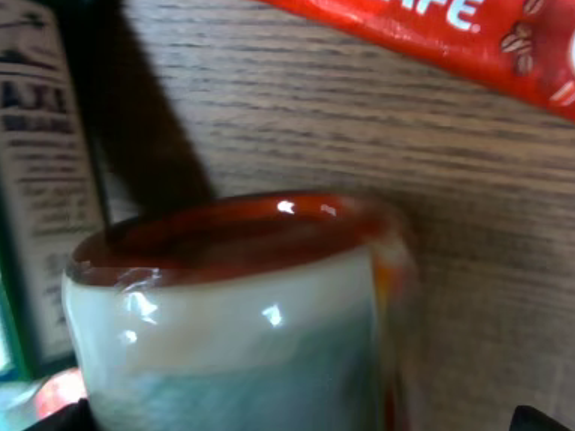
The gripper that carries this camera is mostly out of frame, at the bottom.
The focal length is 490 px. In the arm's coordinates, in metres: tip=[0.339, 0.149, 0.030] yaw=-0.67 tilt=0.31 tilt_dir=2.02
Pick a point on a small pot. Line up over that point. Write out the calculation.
Small pot: at (239, 356)
Going straight down, the gripper lands at: (300, 427)
Error right in the picture ≈ -0.003 m
Error up in the picture ≈ 0.026 m
Picture right, in the arm's axes = (cos(yaw), sin(yaw)) = (cos(-0.67), sin(-0.67)) = (0.784, -0.621)
Picture up, in the arm's axes = (-sin(yaw), cos(yaw)) = (0.621, 0.784)
Move = error right × picture right + error up × picture up = -0.003 × (0.784, -0.621) + 0.026 × (0.621, 0.784) = (0.014, 0.022) m
Target = tip + move = (0.339, 0.149) + (0.014, 0.022) = (0.353, 0.171) m
Distance to move = √(0.014² + 0.022²) = 0.026 m
Lined up before the move (within 0.02 m)? 0.026 ≥ 0.02, so no
